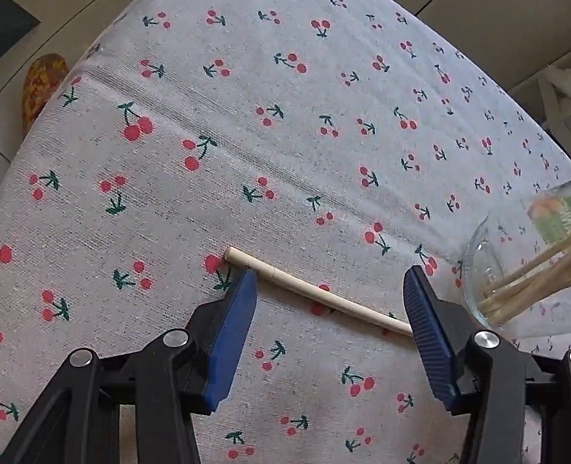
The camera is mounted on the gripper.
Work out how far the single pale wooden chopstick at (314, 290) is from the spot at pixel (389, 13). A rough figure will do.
That's roughly 9 inches.
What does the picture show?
A gripper with two blue-grey fingertips is over a thin pale stick on a white cloth with a red and green print, with a clear container of sticks at the right.
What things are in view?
A printed cloth, pale thin sticks, a clear container and a gripper's two fingers are in view.
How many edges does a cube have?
Twelve
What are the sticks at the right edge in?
A clear container
